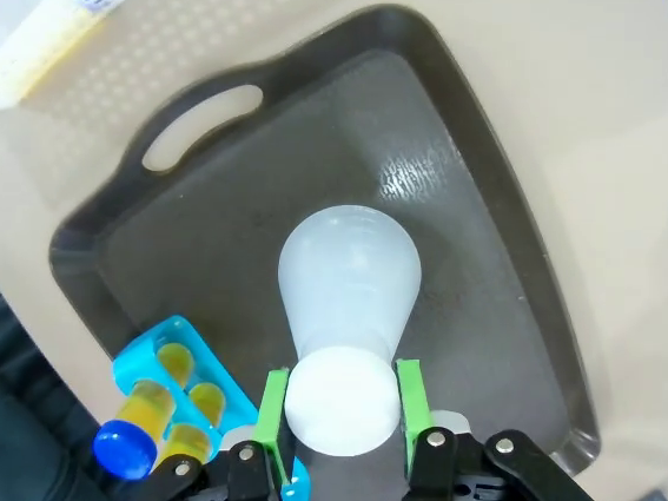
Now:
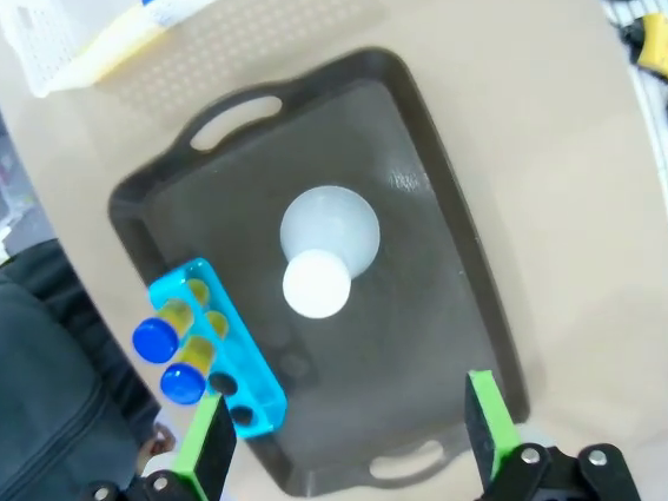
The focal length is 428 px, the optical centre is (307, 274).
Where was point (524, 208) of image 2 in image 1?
[589, 206]
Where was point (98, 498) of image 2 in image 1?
on the gripper
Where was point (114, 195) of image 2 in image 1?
[55, 244]
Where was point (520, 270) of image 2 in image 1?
[586, 285]
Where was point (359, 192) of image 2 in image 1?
[384, 209]
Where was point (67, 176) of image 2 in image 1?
[3, 221]
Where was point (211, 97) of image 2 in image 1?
[166, 97]
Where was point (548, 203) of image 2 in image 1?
[615, 197]
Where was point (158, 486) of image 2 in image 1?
on the gripper
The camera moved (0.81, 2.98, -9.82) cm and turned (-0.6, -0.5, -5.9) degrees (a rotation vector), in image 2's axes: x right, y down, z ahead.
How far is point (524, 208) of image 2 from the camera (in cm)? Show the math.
In image 1: (589, 206)
Lens distortion: too large to triangulate
Depth ≈ 34.7 cm
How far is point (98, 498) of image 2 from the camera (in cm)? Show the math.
In image 1: it moves with the camera, so can't triangulate
Depth ≈ 9.6 cm
